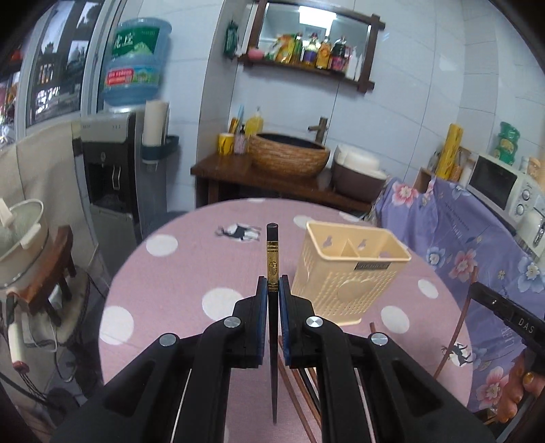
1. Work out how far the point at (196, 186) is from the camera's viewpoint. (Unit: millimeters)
Looks like 932 millimeters.
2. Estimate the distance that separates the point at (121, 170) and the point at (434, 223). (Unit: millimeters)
My estimate is 1434 millimeters.
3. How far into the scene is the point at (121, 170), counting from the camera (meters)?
About 0.621 meters from the camera.
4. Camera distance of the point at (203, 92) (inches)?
The camera is 27.7 inches from the point at (203, 92).
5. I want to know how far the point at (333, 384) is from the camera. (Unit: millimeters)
Somewhere near 45 millimeters.
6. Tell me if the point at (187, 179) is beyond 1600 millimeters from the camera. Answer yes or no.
No
